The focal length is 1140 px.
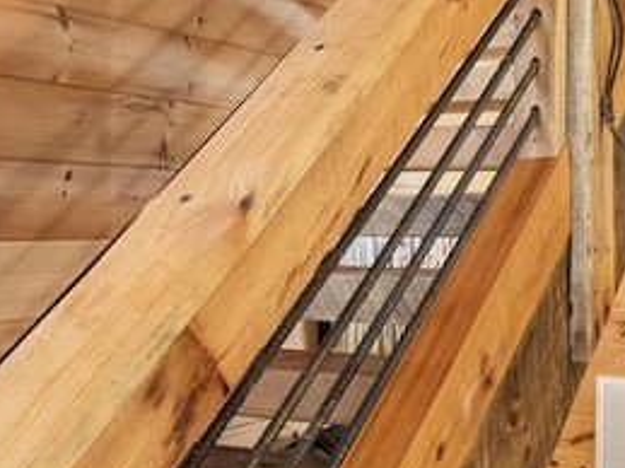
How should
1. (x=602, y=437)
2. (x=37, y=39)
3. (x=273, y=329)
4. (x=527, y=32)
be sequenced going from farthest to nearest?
(x=602, y=437)
(x=37, y=39)
(x=527, y=32)
(x=273, y=329)

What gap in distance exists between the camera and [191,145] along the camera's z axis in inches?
102

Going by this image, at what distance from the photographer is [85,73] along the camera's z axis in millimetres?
2274

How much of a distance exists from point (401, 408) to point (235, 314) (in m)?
0.49

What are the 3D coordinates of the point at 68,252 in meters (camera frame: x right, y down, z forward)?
(-0.47, 0.03, 2.26)

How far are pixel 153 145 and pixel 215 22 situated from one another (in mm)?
368

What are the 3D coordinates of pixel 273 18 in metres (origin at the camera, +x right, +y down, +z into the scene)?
(-0.10, -0.54, 2.86)

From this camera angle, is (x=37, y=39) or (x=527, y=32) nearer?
(x=527, y=32)

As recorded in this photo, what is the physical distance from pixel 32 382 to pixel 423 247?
794 mm

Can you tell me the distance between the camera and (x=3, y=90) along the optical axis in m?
2.09

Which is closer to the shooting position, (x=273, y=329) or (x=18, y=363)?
(x=18, y=363)

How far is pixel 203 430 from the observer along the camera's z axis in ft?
3.13

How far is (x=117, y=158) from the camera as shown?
237 cm

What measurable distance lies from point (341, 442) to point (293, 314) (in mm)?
251

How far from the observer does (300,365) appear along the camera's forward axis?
2.09 metres

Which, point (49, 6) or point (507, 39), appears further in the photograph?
point (507, 39)

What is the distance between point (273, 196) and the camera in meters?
0.98

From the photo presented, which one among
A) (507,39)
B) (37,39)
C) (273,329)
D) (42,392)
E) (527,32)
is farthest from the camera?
(507,39)

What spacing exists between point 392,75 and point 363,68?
6cm

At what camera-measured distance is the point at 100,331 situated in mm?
829

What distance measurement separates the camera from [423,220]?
2394mm

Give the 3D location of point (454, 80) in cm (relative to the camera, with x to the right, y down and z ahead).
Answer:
(18, -20, 146)

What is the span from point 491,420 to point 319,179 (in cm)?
64
